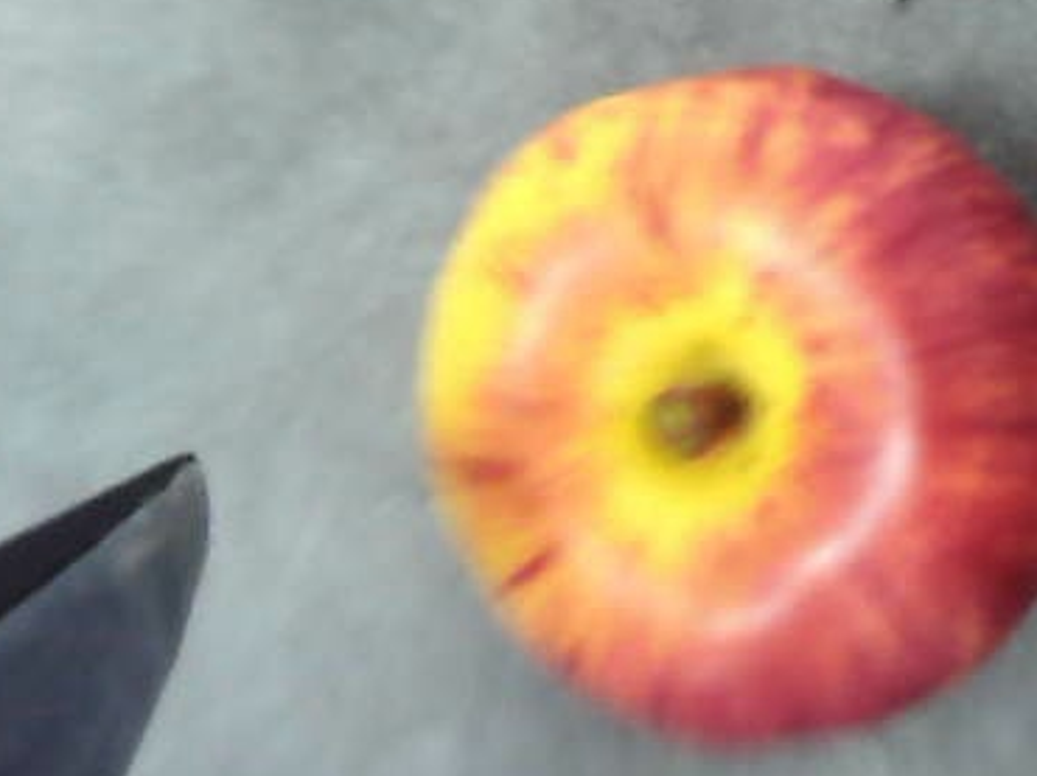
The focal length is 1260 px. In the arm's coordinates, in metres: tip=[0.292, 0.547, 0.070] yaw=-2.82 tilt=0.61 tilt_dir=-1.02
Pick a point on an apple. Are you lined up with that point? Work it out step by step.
Apple: at (755, 396)
Where the gripper would land if lowered vertically: (657, 489)
Gap right in the picture: about 0.011 m
Gap up in the picture: about 0.008 m
Picture right, in the arm's axes = (cos(yaw), sin(yaw)) = (cos(-2.82), sin(-2.82)) = (-0.949, -0.316)
Picture up, in the arm's axes = (-sin(yaw), cos(yaw)) = (0.316, -0.949)
Move = gap right * picture right + gap up * picture up = 0.011 * (-0.949, -0.316) + 0.008 * (0.316, -0.949) = (-0.008, -0.011) m
New position = tip + move = (0.292, 0.547) + (-0.008, -0.011) = (0.284, 0.536) m
Length of the move = sqrt((-0.008)^2 + (-0.011)^2) = 0.014 m
Lined up (within 0.02 m)? 0.014 < 0.02, so yes
